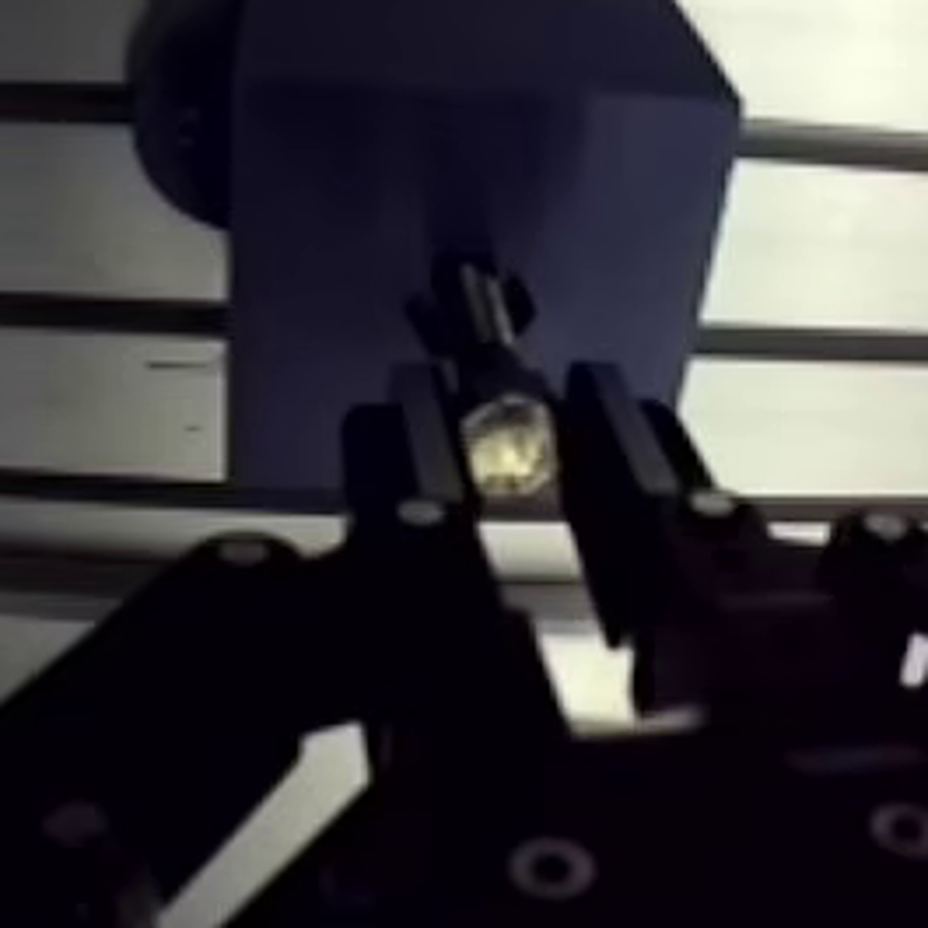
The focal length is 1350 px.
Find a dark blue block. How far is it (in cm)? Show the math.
Pixel: (485, 113)
Endpoints: (228, 219), (715, 236)
Apparent size = √((715 − 228)² + (236 − 219)²) = 487 px
Physical size ≈ 7.3 cm
Depth = focal length × physical size / apparent size = 1350 × 7.3 / 487 = 20.2 cm
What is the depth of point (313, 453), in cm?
21.8
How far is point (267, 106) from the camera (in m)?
0.187
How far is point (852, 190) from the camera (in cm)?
26.8
